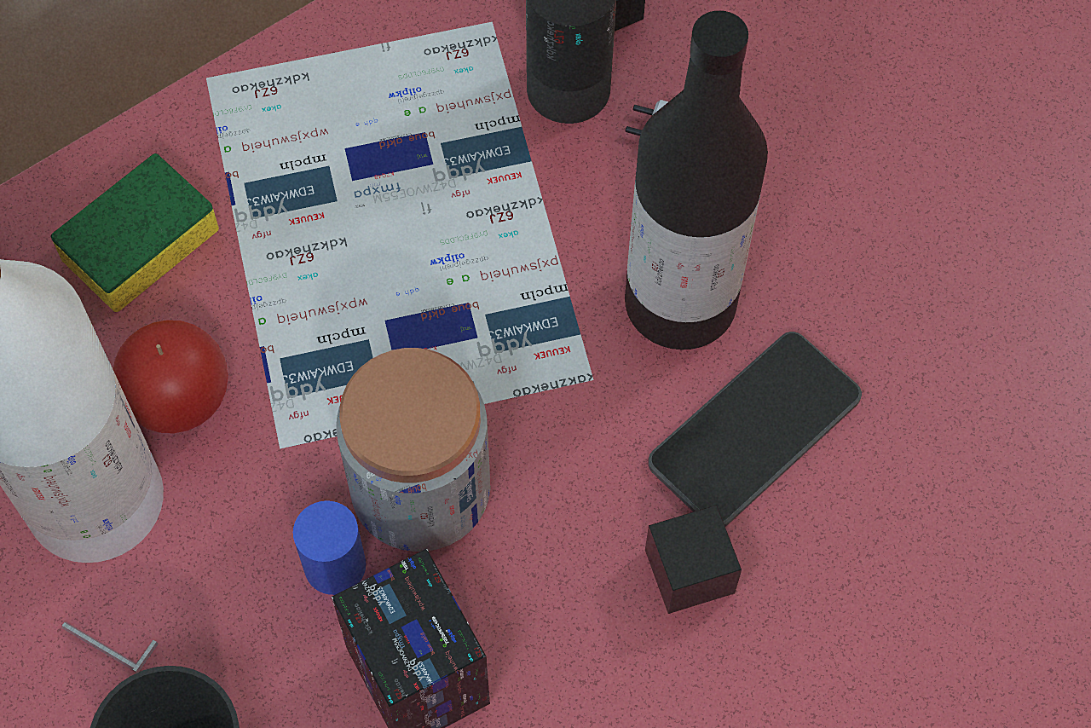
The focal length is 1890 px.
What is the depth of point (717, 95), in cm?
102.9
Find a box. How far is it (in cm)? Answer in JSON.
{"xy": [413, 645], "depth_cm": 106.4}
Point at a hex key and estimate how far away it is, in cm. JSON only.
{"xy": [110, 650], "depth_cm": 116.0}
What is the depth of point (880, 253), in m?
1.290
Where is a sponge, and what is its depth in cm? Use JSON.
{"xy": [135, 232], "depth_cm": 125.5}
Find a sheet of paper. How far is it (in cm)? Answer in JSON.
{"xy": [392, 222], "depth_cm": 129.8}
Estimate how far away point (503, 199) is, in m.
1.307
